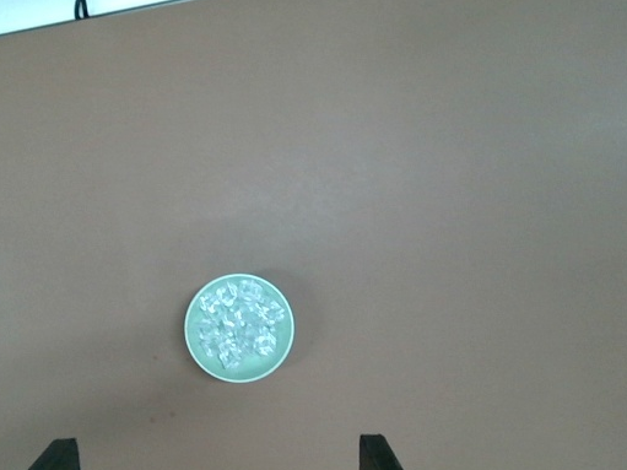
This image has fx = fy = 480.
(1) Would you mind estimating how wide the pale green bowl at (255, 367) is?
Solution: roughly 13.6 centimetres
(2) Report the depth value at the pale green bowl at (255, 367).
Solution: roughly 60.0 centimetres
